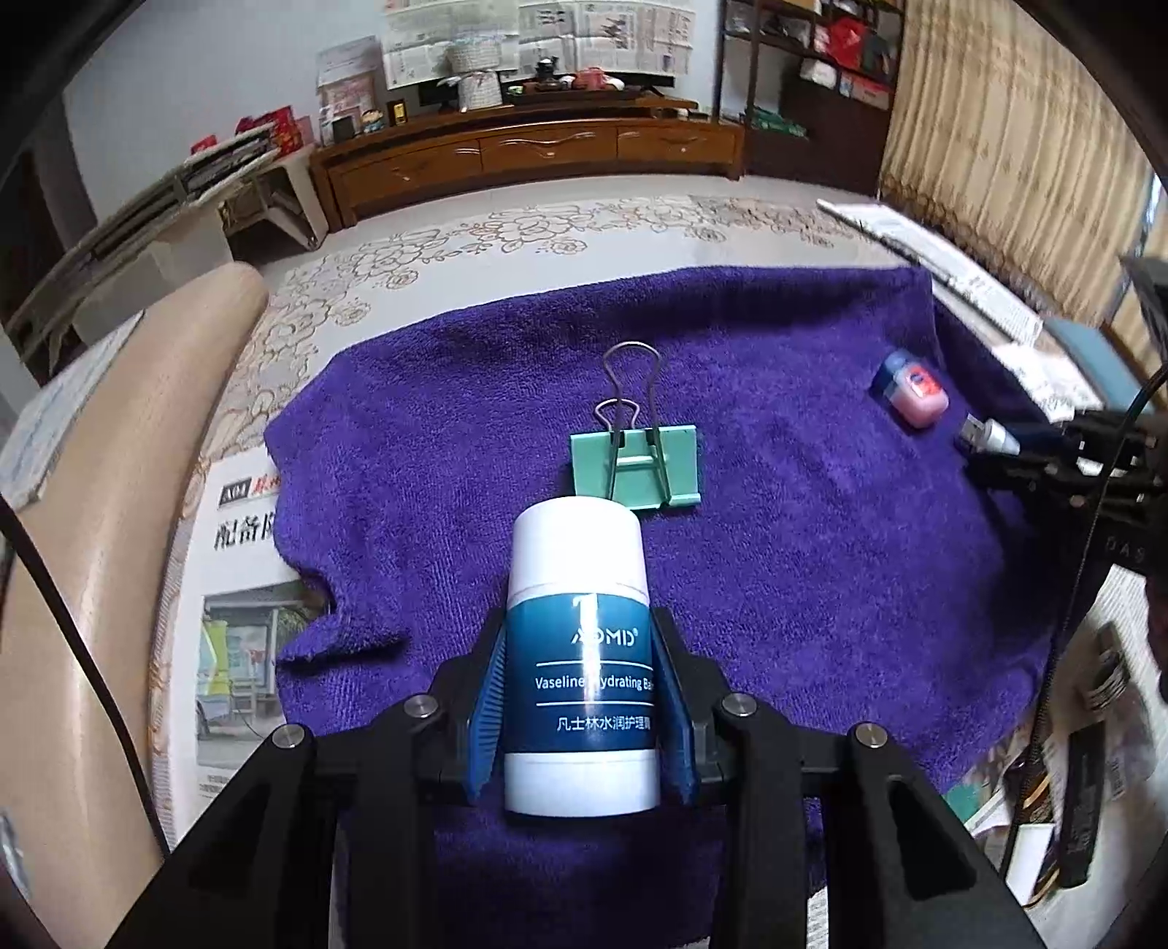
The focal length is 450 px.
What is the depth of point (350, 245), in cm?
129.5
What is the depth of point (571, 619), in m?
0.094
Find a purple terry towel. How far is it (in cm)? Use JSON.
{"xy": [841, 568], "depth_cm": 13.4}
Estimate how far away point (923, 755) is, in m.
0.094
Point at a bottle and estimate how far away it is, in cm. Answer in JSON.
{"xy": [577, 696], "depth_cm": 8.5}
